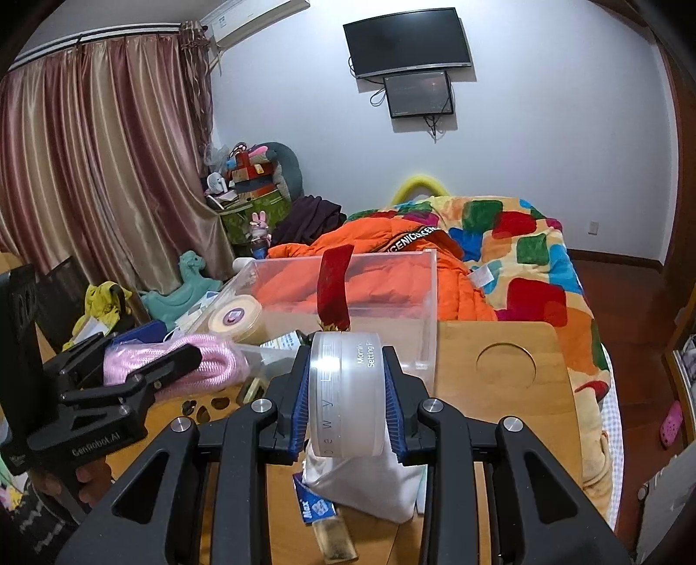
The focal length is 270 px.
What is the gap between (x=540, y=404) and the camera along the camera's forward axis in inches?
7.37

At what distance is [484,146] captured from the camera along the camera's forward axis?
1.33 m

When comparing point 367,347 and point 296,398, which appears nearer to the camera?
point 296,398

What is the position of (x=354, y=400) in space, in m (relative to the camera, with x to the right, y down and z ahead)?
(0.004, 0.042, 0.095)

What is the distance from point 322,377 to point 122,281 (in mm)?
1827

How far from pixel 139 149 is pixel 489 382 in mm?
2154

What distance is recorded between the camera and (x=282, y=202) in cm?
186.6

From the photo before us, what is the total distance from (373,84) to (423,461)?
74.25 inches

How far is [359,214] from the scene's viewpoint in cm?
117.8

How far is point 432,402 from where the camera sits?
0.08 metres

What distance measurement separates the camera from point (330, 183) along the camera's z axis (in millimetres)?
1868

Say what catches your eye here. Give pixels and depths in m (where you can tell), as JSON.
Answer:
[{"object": "white round jar", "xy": [348, 391], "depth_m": 0.096}, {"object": "clear plastic bin", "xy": [417, 278]}]

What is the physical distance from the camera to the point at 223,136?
192.0 cm

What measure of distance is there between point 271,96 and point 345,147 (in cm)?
73.9

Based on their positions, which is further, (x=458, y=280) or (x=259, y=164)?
(x=259, y=164)

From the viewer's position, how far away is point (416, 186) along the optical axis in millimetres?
1650

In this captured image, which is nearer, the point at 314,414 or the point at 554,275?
the point at 314,414

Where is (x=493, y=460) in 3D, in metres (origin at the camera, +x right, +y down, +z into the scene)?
(0.046, 0.052, 0.060)
